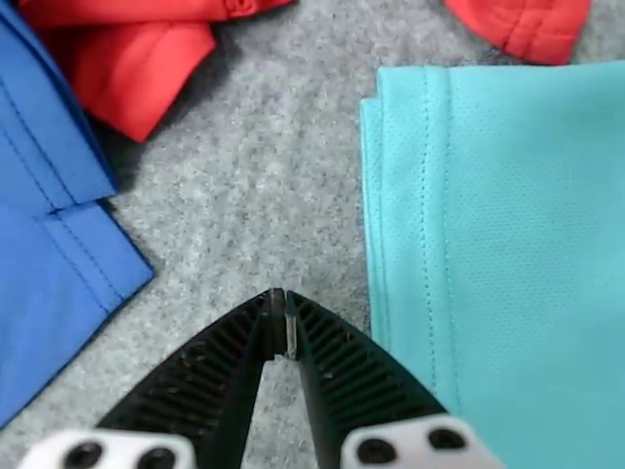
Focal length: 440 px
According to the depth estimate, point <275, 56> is 136 mm from the camera.
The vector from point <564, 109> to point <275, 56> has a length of 85 mm.
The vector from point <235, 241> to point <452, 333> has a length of 71 mm.
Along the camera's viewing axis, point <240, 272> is 137 mm out.
